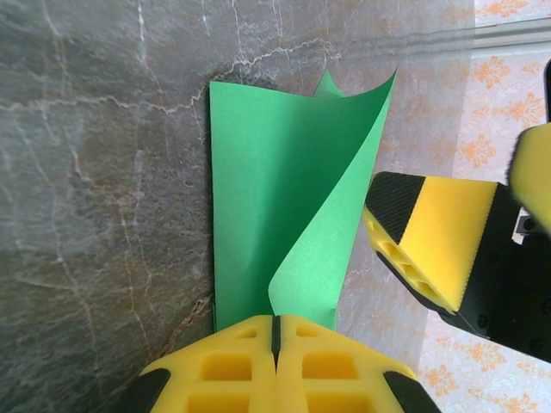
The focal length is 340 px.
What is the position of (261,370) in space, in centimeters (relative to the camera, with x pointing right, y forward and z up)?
(-0.2, 6.4, -3.1)

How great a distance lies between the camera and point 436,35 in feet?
0.958

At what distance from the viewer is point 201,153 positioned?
0.081 m

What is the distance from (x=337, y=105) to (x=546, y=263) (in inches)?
4.23

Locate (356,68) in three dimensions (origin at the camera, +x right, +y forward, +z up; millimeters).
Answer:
(39, 153, 63)

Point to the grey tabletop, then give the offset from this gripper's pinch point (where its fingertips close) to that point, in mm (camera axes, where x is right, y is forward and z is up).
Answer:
[95, 171], offset (-32, -34, 41)

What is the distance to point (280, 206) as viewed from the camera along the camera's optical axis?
9.9 centimetres

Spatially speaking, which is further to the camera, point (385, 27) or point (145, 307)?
point (385, 27)

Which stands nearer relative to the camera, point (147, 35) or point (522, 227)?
point (147, 35)

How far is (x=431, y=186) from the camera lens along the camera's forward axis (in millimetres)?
133

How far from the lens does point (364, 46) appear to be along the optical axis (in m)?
0.157

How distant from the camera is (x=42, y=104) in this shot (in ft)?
0.168

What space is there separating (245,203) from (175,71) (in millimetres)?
37

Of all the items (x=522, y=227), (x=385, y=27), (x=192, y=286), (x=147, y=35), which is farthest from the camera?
(x=385, y=27)

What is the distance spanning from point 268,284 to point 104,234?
0.160 feet

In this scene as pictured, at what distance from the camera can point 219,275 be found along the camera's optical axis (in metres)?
0.090

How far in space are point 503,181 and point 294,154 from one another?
630 mm

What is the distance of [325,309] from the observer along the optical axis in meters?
0.113
